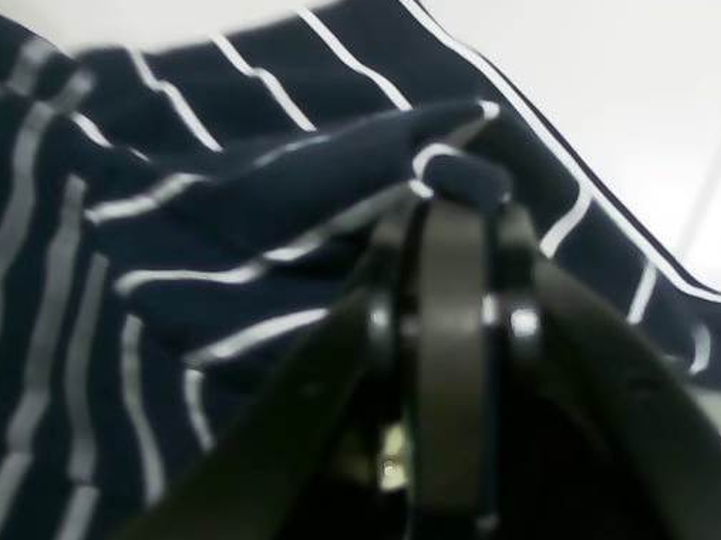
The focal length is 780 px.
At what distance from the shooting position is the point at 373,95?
0.261m

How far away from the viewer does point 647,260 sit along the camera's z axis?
22.7cm

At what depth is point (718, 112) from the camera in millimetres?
241

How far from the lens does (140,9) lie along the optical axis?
30.3 cm

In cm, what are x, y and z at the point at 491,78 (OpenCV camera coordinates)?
(4.3, -6.2, 25.5)

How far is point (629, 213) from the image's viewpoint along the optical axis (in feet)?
0.768

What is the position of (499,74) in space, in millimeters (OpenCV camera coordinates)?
(46, -64, 256)

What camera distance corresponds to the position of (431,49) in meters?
0.264

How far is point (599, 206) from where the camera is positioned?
0.772ft

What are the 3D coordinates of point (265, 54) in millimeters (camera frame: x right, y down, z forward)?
(-31, -72, 277)

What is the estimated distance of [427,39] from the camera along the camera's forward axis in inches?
10.49

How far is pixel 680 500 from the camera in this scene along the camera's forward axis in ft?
0.204
